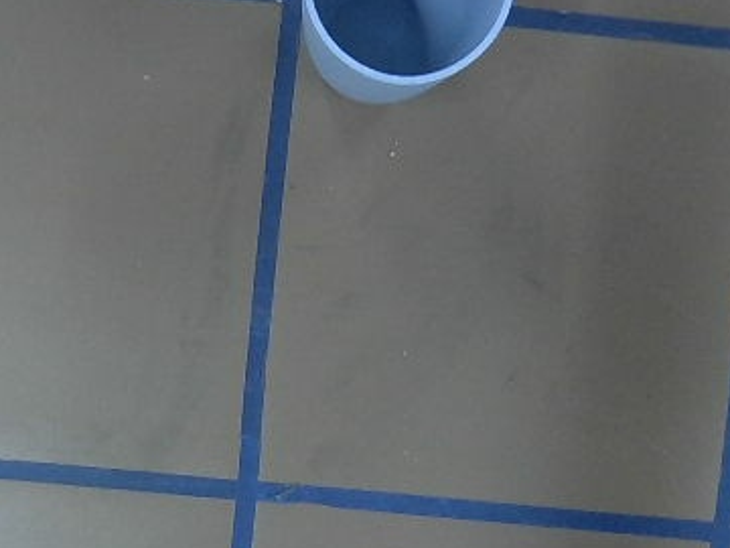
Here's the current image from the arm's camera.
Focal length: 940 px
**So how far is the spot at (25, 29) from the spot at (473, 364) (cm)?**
Around 26.8 cm.

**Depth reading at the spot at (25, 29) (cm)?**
It's 44.0 cm away.

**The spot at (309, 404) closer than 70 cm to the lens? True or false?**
true

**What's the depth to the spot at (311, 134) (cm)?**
Around 45.6 cm.

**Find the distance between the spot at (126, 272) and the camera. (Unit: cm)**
44.4 cm.

